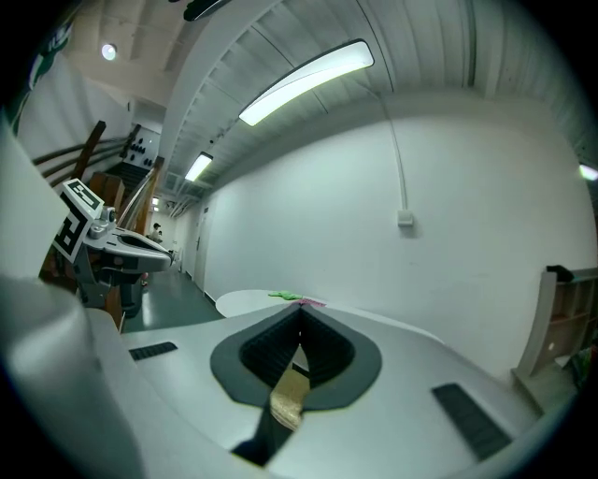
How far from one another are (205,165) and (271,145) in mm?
1088

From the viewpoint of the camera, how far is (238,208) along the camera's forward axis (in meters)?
1.896

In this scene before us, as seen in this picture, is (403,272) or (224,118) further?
(224,118)

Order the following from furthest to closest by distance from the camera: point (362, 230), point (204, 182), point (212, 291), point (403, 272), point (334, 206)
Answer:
point (204, 182)
point (212, 291)
point (334, 206)
point (362, 230)
point (403, 272)

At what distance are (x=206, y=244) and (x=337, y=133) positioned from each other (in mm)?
2802

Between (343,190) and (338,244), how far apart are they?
0.411m

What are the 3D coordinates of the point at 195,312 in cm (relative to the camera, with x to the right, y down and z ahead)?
(-149.1, 107.9, 161.9)

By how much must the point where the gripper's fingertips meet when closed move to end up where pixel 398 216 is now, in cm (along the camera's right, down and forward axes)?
(59.4, -17.8, 63.5)

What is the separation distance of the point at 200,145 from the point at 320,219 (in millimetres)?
2331

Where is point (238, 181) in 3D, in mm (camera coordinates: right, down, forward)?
(-972, -883, 2065)

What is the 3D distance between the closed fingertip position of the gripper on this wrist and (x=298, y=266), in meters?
1.051

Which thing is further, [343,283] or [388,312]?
[343,283]

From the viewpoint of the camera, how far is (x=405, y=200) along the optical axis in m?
0.745

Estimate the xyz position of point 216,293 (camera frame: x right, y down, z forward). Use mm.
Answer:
(-1326, 884, 1973)

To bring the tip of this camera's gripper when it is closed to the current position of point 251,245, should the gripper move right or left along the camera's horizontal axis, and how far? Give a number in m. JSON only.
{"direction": "left", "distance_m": 0.541}

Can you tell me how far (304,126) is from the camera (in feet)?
4.591

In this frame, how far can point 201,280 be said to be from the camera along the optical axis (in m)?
2.468

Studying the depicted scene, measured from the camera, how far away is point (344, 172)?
102.7 cm

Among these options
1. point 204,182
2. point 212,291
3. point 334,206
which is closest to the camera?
point 334,206

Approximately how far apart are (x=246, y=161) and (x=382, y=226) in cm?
221.2

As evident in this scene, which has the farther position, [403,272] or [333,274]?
[333,274]

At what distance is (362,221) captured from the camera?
0.900 meters

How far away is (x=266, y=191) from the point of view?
1.563m

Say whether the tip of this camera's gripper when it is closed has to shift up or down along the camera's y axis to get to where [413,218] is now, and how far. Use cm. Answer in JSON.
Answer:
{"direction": "up", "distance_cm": 16.7}

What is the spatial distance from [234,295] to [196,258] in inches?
110.01

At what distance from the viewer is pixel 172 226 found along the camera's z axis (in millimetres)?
4762

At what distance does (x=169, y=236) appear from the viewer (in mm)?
4660
